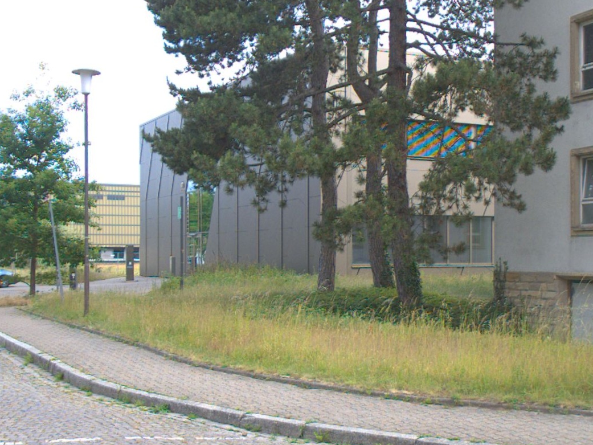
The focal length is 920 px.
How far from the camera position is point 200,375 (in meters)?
12.0

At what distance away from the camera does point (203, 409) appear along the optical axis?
391 inches

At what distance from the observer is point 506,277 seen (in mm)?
27588

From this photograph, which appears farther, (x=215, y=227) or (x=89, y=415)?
(x=215, y=227)

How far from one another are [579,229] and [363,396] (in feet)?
52.5

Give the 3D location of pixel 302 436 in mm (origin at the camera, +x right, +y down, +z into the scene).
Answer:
(62, 2020, 9024)

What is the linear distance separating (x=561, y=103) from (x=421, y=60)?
3.52 m

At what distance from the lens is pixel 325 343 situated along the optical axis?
12435 mm

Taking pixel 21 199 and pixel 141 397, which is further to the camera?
pixel 21 199

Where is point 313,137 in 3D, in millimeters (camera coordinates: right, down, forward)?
(411, -1964, 22353)

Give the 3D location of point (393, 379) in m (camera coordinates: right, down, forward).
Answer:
(1.15, 1.76, 10.72)

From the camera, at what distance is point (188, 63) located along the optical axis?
25609 mm

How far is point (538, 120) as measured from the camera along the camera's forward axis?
71.2 ft

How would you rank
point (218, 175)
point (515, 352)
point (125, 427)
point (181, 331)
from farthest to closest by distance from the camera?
1. point (218, 175)
2. point (181, 331)
3. point (515, 352)
4. point (125, 427)

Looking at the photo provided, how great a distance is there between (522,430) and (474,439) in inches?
24.7

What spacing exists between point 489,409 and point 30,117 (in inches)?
992

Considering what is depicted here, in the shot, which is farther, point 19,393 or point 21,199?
point 21,199

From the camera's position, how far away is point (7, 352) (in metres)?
17.0

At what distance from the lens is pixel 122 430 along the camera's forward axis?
877 centimetres

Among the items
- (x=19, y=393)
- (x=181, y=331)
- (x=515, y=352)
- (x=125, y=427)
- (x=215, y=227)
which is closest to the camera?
(x=125, y=427)

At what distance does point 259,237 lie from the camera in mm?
44826

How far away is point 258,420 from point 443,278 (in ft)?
89.6

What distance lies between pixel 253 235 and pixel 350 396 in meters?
35.3
